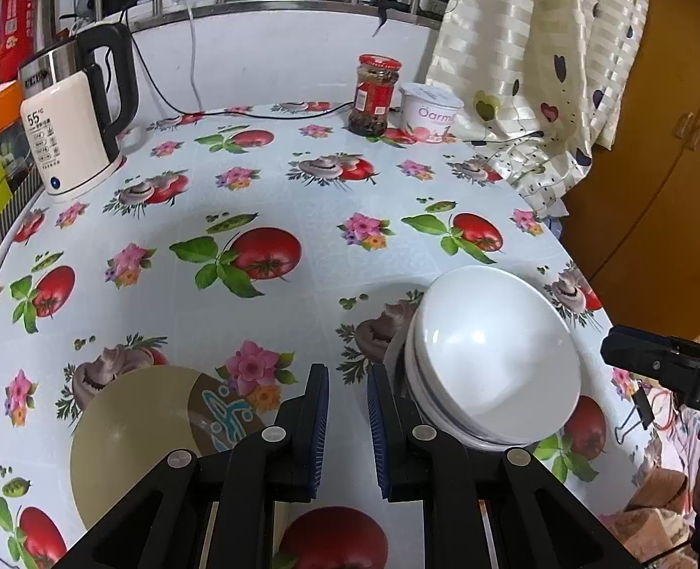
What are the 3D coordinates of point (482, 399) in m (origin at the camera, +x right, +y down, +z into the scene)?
(0.074, 0.063, 0.154)

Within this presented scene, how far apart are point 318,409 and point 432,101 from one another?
491 millimetres

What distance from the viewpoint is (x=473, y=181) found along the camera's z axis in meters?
0.429

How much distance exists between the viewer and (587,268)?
2.788 ft

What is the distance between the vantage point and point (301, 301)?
0.828 ft

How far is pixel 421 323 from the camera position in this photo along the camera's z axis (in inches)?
5.97

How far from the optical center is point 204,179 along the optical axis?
0.343 m

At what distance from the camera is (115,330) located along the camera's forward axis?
0.206 m

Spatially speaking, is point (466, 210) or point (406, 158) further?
point (406, 158)

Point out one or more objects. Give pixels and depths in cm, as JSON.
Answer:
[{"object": "desk", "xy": [297, 199], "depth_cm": 33.4}]

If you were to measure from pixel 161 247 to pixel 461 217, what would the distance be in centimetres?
34.2

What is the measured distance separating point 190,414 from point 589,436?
0.335 m

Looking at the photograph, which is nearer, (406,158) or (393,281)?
(393,281)

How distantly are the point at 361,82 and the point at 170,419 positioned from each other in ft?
1.575

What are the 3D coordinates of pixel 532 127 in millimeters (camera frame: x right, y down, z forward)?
(419, -364, 556)

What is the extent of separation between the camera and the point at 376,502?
0.539 ft

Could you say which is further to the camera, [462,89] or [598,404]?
[462,89]

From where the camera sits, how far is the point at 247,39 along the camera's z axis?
1.545 ft
